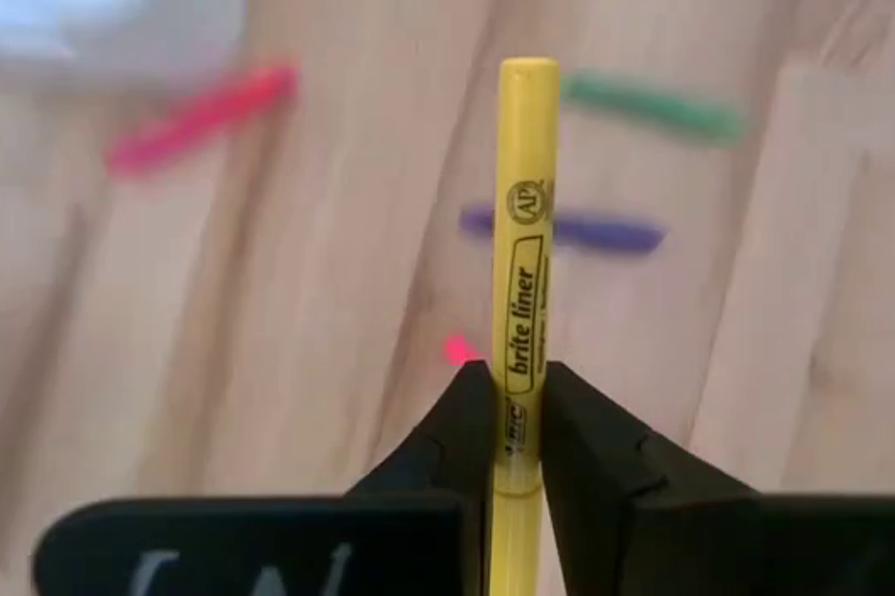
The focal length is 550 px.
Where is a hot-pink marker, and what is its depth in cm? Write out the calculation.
Position in the image: (217, 110)
Edges: (109, 166), (294, 70)
Size in pixels = √((294 - 109)² + (166 - 70)²) = 208 px
Physical size ≈ 9.0 cm
Depth = focal length × physical size / size in pixels = 550 × 9.0 / 208 = 23.8 cm
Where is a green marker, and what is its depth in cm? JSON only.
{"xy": [699, 119], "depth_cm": 25.1}
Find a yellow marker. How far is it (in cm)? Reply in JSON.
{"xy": [529, 73], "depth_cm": 7.8}
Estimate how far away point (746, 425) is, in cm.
24.8
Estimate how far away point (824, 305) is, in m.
0.252
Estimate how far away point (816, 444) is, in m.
0.250
